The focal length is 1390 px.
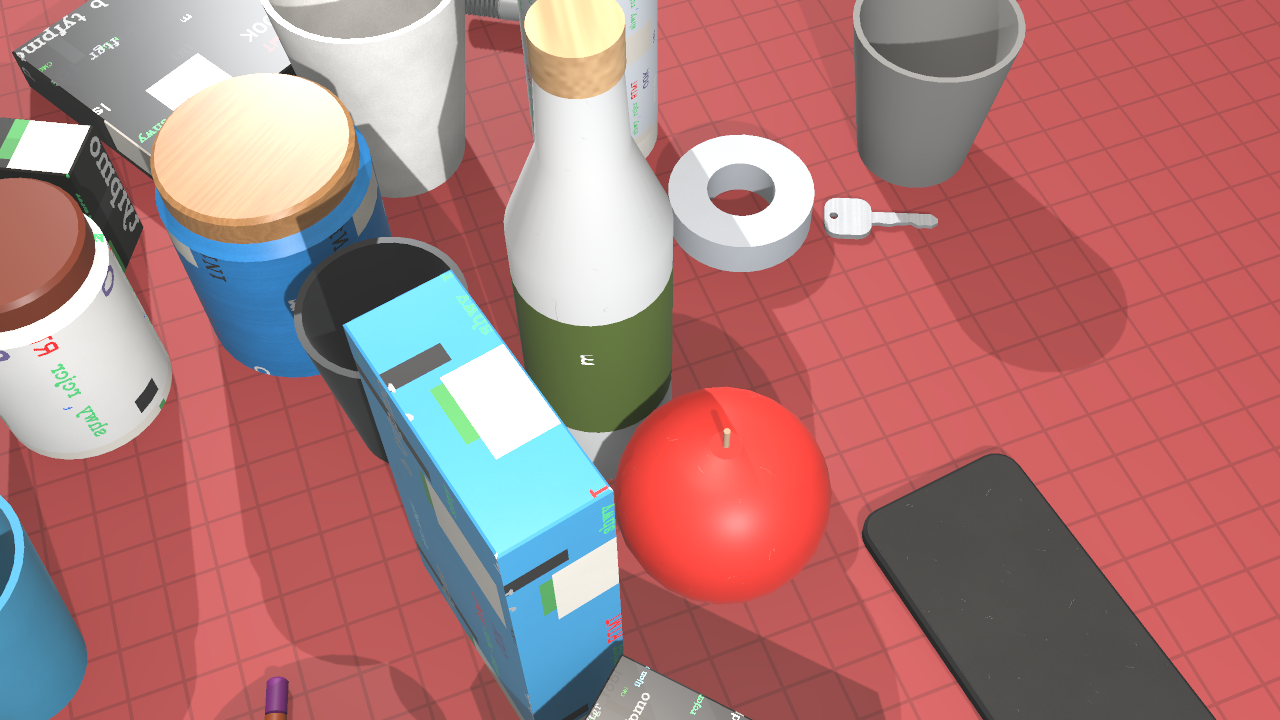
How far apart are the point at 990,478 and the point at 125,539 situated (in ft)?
1.183

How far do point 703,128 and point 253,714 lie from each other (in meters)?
0.351

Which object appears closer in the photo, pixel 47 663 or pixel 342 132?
pixel 47 663

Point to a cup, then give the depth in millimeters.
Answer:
(919, 109), 621 millimeters

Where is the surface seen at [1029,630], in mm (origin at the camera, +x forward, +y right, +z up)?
(543, 152, -105)

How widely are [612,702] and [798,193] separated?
28.2 cm

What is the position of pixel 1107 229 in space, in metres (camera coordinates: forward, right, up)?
(0.662, 0.222, 0.062)

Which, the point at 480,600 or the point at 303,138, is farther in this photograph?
the point at 303,138

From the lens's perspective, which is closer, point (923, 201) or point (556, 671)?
point (556, 671)

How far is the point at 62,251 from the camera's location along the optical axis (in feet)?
1.717

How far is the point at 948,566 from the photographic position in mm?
559

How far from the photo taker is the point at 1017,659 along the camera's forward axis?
1.762 ft

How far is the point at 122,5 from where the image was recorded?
0.718 m

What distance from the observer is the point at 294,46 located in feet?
1.937

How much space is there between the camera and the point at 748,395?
20.98 inches

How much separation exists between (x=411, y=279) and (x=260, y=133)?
0.271 feet

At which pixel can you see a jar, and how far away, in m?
(263, 204), 0.534 m

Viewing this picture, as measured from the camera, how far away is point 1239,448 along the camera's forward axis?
0.596 meters

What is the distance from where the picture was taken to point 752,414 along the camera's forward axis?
52.1 centimetres
